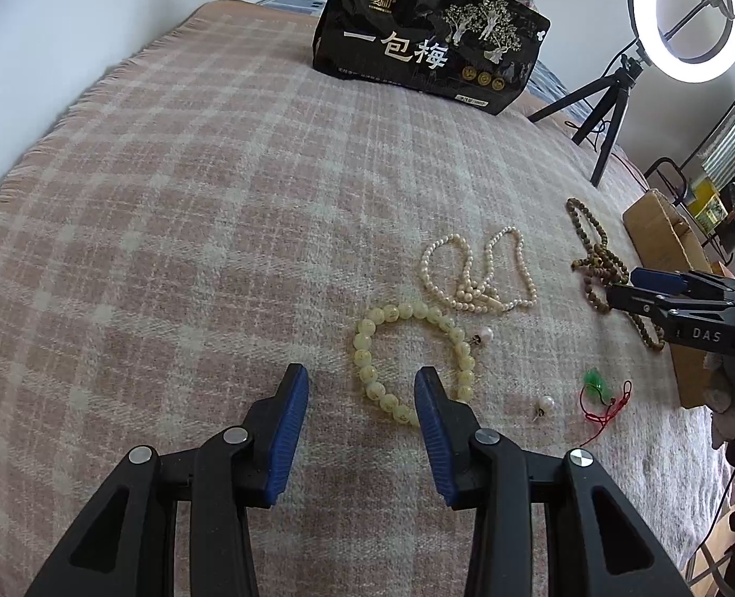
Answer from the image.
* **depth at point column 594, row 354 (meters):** 0.186
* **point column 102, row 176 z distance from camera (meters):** 0.134
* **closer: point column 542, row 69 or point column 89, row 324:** point column 89, row 324
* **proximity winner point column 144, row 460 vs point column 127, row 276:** point column 144, row 460
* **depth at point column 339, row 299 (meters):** 0.148
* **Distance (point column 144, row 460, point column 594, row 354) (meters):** 0.249
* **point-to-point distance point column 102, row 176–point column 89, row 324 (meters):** 0.095
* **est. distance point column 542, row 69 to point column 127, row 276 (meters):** 1.453
